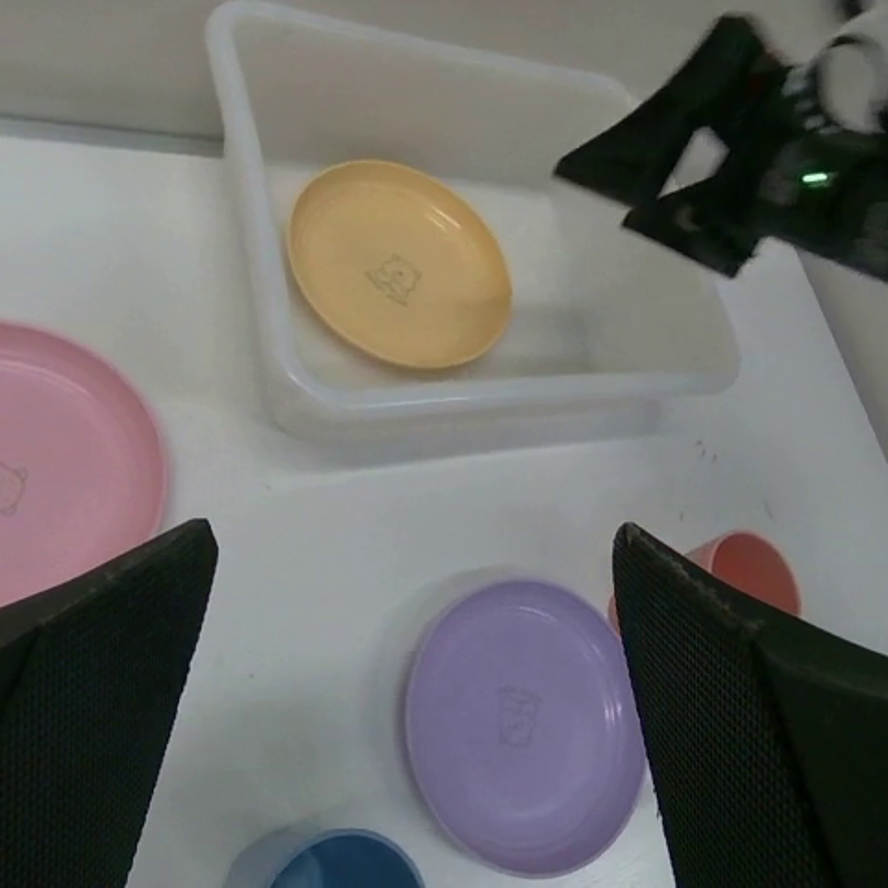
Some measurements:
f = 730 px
The approach-axis offset between the TCP and the purple plate located at (x=522, y=726) is 98 mm.
Measured from the fingertips, the pink plate located at (x=8, y=467) is 386 mm away.
The sideways correction needed to align the end effector with the blue cup is 59 mm left.
I need to move sideways to line up with the purple plate located at (x=522, y=726), and the move is 66 mm right.
